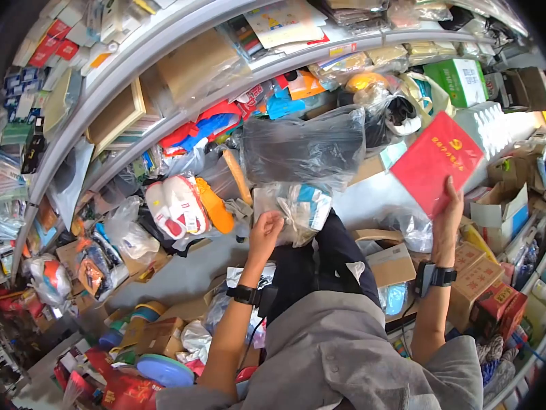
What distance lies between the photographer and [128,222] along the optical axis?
0.710 m

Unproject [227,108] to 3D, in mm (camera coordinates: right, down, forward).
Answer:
(-148, -325, 639)

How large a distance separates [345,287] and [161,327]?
1216 millimetres

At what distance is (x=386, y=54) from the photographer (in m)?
0.576

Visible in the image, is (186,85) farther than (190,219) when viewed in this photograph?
No

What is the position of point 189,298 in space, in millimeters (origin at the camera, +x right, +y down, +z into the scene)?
(-619, 698, 1372)

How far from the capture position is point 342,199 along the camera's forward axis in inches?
50.08

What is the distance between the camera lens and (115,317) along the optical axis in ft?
4.415

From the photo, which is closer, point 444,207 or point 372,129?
point 444,207

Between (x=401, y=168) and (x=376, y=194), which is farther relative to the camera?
(x=376, y=194)

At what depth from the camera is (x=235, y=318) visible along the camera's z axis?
36.8 cm

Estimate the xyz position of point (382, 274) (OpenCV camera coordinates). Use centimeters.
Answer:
(42.5, 26.3, 69.9)

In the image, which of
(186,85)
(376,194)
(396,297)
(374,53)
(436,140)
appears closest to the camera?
(436,140)

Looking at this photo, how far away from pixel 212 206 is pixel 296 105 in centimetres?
52.4

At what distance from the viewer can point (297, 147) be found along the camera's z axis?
0.736m

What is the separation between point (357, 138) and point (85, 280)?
1.297 m

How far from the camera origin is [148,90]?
483mm

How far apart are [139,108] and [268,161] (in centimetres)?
52.2

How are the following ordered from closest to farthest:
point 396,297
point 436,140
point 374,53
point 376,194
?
1. point 436,140
2. point 374,53
3. point 396,297
4. point 376,194

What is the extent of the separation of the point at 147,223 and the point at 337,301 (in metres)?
0.788

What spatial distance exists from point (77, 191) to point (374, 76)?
1.108 m

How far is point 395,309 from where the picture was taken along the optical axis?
2.425ft

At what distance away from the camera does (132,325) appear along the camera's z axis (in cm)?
116.7
